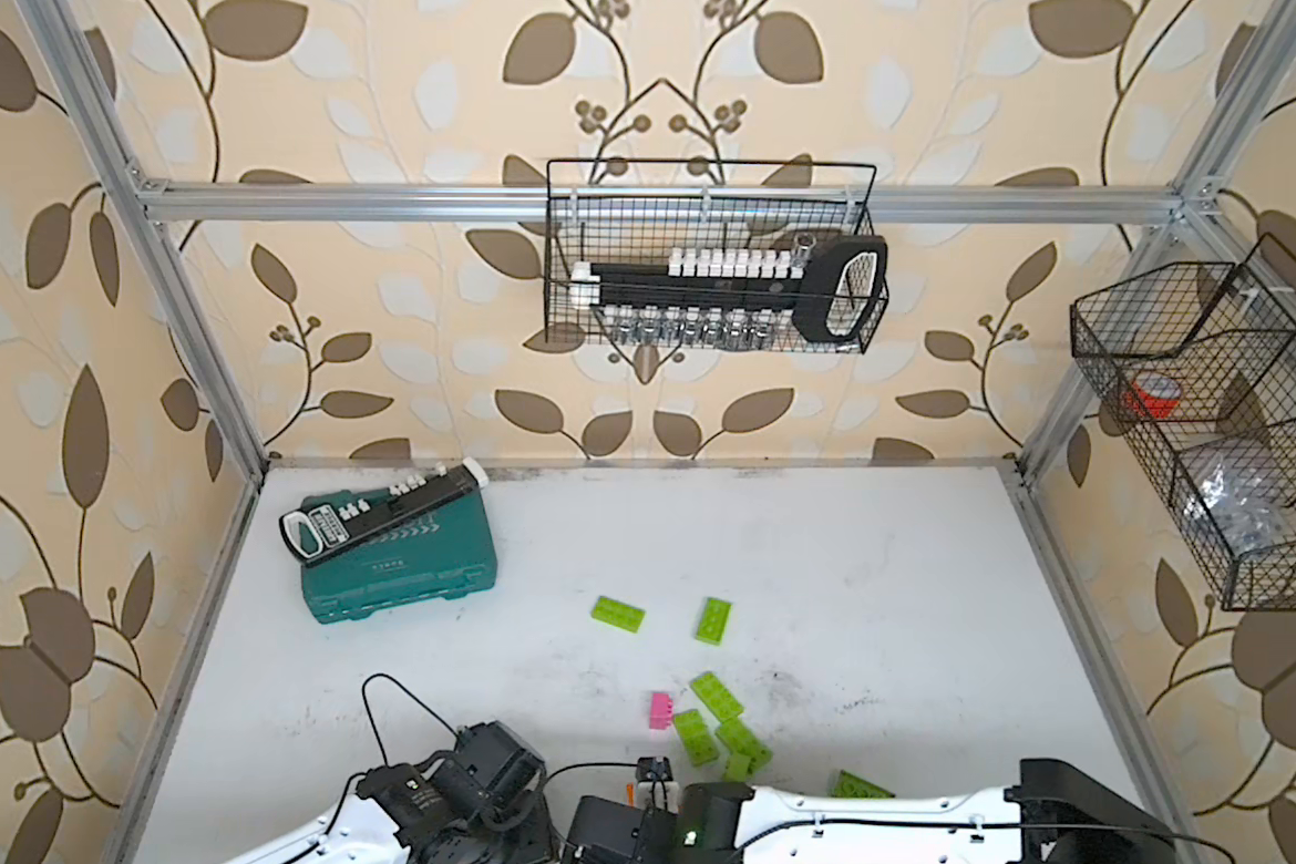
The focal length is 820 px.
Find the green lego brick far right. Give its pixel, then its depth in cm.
(712, 625), 104.7 cm
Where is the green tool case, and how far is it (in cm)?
(421, 536), 107.9 cm
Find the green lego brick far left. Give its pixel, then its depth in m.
(628, 617), 1.056 m
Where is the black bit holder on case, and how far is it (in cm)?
(307, 530), 107.1 cm
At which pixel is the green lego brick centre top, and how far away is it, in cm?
(710, 689), 99.3 cm
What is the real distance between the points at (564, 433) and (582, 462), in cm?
6.0
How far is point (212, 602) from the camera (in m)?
1.138
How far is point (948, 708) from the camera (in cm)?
97.4
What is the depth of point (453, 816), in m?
0.611
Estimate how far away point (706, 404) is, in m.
1.192
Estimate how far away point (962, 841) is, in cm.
47.0
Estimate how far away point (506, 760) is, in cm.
65.8
